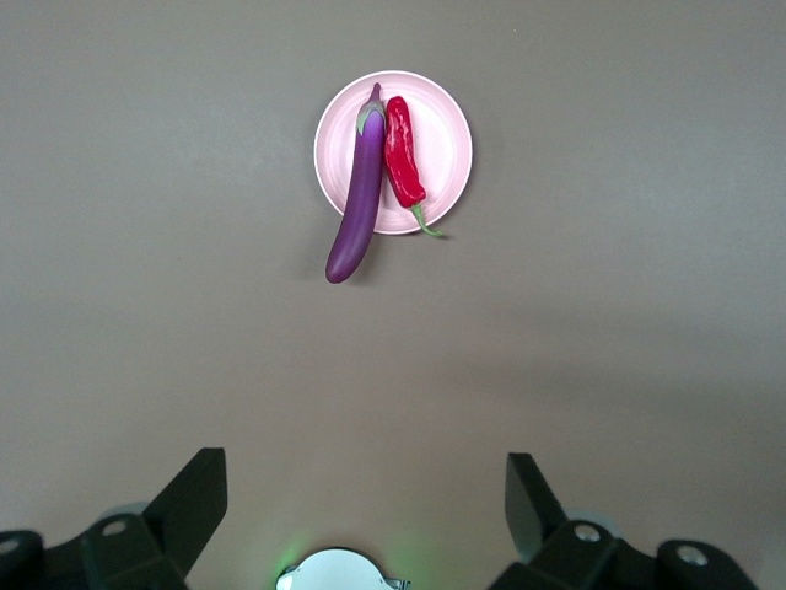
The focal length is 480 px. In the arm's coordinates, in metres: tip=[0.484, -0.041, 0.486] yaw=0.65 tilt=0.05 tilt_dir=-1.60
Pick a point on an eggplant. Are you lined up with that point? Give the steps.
Eggplant: pixel (356, 230)
Going straight down, the gripper lands at: (401, 299)
Offset right in the image ≈ -0.050 m
Offset up in the image ≈ 0.092 m
Image right, in the arm's axes = (cos(yaw), sin(yaw)) = (cos(0.65), sin(0.65)) = (0.796, 0.605)
Image up, in the arm's axes = (-sin(yaw), cos(yaw)) = (-0.605, 0.796)
Move = offset right × image right + offset up × image up = -0.050 × (0.796, 0.605) + 0.092 × (-0.605, 0.796) = (-0.095, 0.043) m
Target = tip + move = (0.484, -0.041) + (-0.095, 0.043) = (0.389, 0.002) m
Length of the move = √((-0.095)² + 0.043²) = 0.104 m
Lined up (within 0.02 m)? 0.104 ≥ 0.02, so no
